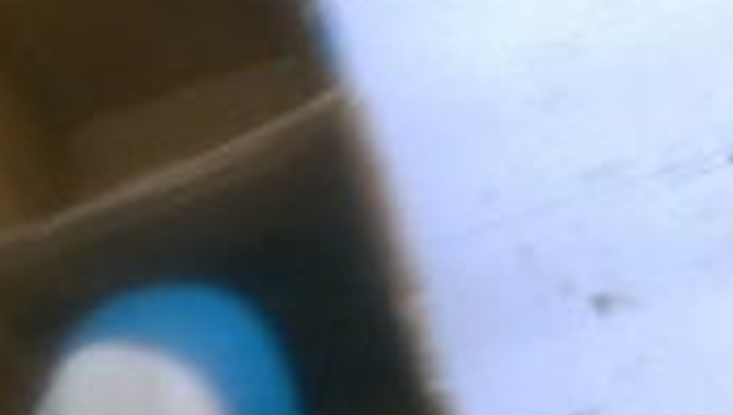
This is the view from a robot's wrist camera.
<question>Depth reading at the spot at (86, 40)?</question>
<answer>I'd say 0.312 meters.</answer>
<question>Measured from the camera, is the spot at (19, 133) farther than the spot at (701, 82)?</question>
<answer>no</answer>
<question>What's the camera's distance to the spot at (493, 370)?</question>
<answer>It's roughly 0.337 meters from the lens.</answer>
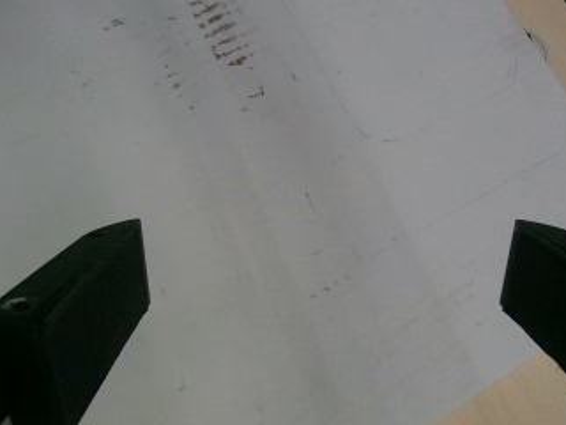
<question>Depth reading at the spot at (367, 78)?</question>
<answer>I'd say 0.326 meters.</answer>
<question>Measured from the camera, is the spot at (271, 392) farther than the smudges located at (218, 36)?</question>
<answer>no</answer>
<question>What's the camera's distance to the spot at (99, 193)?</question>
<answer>It's roughly 0.278 meters from the lens.</answer>
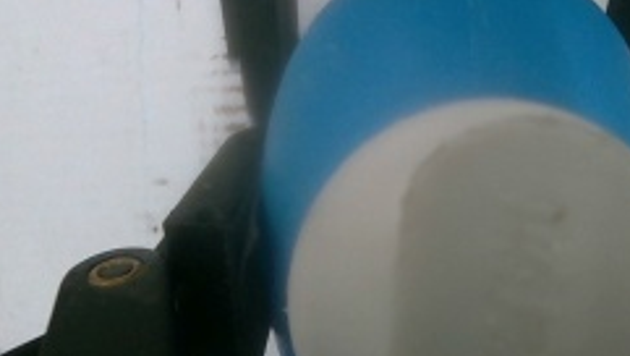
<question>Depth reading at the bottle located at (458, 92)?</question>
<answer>I'd say 0.068 meters.</answer>
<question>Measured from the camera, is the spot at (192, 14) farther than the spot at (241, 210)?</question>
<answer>yes</answer>
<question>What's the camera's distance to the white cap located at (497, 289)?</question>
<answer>It's roughly 0.064 meters from the lens.</answer>
